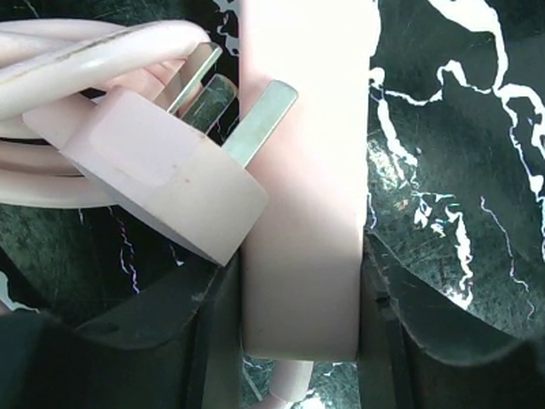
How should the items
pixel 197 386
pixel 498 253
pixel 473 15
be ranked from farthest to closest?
pixel 498 253
pixel 473 15
pixel 197 386

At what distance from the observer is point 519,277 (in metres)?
0.20

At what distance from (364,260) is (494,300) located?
4.14 inches

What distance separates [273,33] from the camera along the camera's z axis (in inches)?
4.41

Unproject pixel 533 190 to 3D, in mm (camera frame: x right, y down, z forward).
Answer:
(100, -5, 196)

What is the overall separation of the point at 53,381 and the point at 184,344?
0.03 m

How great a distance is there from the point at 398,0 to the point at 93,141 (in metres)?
0.11

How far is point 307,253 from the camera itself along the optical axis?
12.2 centimetres

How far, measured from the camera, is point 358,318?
127 mm

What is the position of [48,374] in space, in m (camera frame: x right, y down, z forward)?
(-0.017, 0.013, 0.043)

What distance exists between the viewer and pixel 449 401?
51mm

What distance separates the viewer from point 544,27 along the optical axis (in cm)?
18.3

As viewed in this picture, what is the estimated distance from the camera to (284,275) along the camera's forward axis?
0.12m

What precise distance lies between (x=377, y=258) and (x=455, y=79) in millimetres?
87

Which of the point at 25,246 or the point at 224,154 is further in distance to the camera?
the point at 25,246

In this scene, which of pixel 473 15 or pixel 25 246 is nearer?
pixel 25 246

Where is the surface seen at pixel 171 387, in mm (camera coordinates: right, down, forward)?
(-12, 23, 68)

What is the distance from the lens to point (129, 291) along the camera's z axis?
0.15 m

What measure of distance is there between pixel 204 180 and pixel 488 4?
0.429 feet

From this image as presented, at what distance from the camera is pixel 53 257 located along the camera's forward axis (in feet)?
0.46

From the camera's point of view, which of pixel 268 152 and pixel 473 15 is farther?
pixel 473 15

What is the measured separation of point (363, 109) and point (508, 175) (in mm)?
101

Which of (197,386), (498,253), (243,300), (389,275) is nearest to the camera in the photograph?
(197,386)
